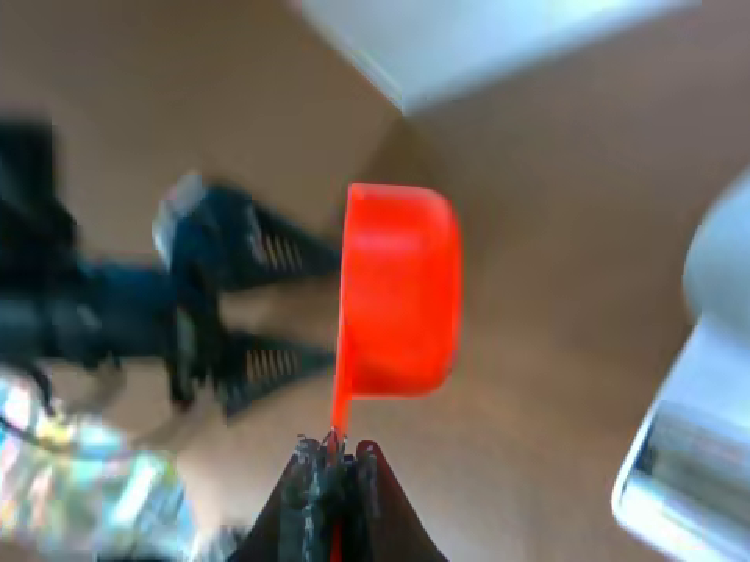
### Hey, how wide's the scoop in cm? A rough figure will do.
roughly 3 cm

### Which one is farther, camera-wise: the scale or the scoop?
the scale

